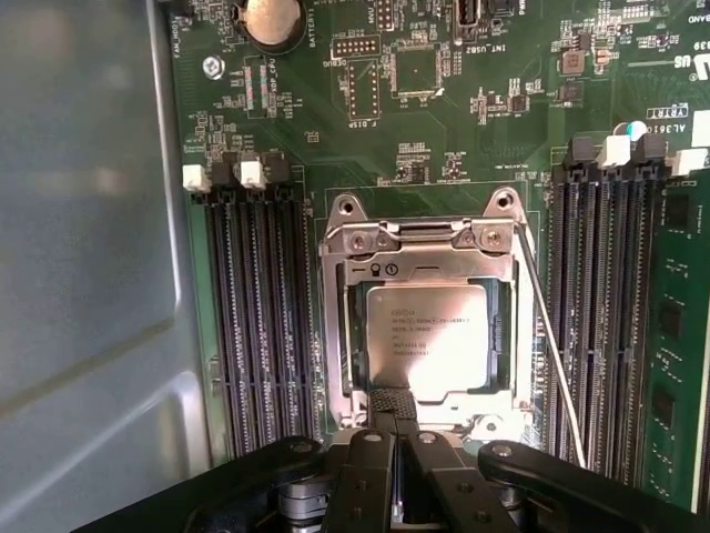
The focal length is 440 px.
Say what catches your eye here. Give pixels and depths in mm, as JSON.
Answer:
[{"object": "thin silver locking lever", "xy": [557, 358], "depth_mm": 158}, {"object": "silver metal cpu cover", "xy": [422, 238], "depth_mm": 152}, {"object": "green circuit board", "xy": [366, 133], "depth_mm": 155}]

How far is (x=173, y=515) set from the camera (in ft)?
0.27

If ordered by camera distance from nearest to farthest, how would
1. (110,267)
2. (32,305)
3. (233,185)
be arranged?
(32,305), (110,267), (233,185)

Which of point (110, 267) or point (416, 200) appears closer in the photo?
point (110, 267)

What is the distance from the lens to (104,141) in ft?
0.42

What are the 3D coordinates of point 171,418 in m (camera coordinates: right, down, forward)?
(-0.070, 0.055, 0.164)

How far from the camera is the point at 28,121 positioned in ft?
0.33

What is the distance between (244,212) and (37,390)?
0.272 feet

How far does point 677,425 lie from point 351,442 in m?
0.10

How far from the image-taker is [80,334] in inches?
4.58

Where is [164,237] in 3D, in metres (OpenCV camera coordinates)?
(-0.069, -0.012, 0.157)

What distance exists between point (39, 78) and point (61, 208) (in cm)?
3.1

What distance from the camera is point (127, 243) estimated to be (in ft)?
0.45

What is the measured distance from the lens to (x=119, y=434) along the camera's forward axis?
0.435 feet

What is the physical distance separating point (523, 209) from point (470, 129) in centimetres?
3.3

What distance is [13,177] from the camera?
0.10 metres

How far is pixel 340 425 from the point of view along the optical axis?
6.79 inches

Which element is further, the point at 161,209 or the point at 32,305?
the point at 161,209
